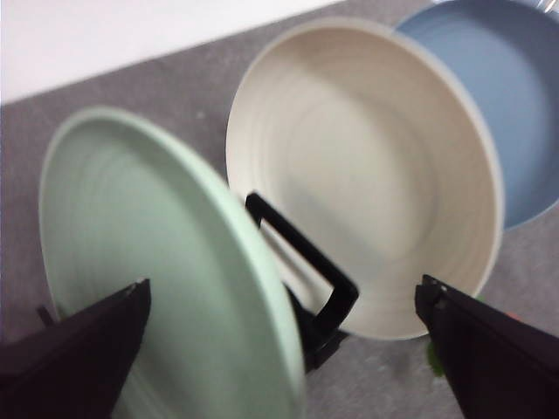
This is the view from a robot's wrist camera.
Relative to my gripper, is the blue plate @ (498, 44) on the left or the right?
right
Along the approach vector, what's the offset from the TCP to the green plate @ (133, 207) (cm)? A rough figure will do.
9 cm
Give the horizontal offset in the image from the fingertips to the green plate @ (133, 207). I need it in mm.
left: 84 mm
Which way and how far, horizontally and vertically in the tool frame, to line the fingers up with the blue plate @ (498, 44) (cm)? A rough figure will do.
right: 18 cm, then up: 9 cm
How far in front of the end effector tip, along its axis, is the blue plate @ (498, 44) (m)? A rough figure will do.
0.26 m
